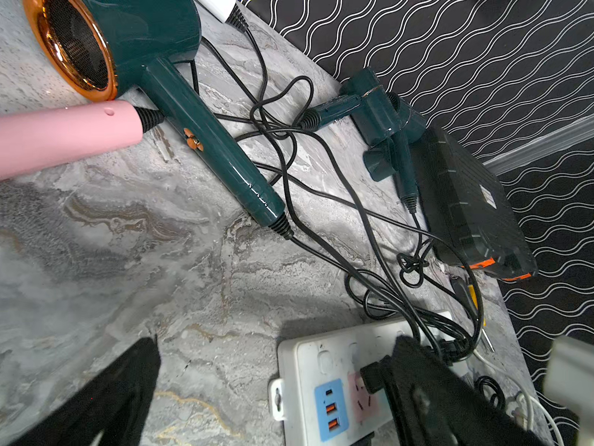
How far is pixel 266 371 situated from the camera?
0.218 m

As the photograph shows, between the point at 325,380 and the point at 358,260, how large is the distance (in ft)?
0.534

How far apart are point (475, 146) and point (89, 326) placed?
90.3 cm

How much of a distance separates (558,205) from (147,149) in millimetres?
912

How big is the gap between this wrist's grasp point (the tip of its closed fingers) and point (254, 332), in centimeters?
13.5

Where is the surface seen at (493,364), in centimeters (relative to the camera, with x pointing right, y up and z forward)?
(34.5, -23.4, 48.3)

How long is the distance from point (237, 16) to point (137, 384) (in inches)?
15.56

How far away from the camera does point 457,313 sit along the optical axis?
0.479 meters

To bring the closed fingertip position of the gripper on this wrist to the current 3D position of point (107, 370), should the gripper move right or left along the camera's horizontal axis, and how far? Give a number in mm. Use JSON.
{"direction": "left", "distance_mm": 50}

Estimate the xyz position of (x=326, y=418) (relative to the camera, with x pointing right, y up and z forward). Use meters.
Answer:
(0.022, -0.145, 0.207)

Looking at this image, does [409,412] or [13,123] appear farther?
[13,123]

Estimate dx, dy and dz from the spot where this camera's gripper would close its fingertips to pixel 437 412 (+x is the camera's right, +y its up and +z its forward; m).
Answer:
(0.050, -0.008, -0.015)

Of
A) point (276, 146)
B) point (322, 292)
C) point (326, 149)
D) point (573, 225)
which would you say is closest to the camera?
point (322, 292)

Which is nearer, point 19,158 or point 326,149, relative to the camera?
point 19,158

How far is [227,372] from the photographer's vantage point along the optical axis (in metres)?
0.196

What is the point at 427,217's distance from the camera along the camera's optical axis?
0.519m

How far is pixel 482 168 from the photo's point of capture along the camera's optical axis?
664 mm

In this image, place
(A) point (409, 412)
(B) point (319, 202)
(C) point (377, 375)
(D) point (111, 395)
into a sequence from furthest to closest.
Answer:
(B) point (319, 202), (C) point (377, 375), (A) point (409, 412), (D) point (111, 395)

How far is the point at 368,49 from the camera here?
0.497 metres

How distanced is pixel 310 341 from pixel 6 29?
0.335 metres

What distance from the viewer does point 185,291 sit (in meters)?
0.194

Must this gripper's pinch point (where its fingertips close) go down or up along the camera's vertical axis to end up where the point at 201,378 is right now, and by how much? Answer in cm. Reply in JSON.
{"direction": "down", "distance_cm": 6.1}

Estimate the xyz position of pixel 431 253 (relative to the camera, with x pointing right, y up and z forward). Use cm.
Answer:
(25.1, -5.2, 49.6)

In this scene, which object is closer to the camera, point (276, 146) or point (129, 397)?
point (129, 397)

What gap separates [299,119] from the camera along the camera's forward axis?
1.131ft

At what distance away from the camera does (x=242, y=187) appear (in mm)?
228

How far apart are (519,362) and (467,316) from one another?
211 mm
